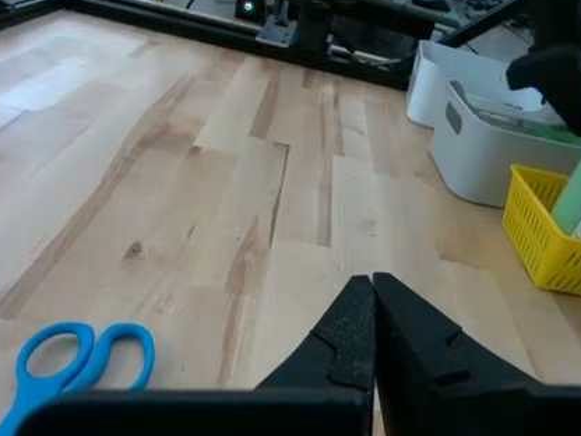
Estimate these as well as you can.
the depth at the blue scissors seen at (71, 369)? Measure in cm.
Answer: approximately 21.4 centimeters
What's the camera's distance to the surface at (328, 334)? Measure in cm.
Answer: approximately 7.3 centimeters
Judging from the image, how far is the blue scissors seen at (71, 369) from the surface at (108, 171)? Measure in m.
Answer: approximately 0.189 meters
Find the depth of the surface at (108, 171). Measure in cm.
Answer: approximately 36.5 centimeters
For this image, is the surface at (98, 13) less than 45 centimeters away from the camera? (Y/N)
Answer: N
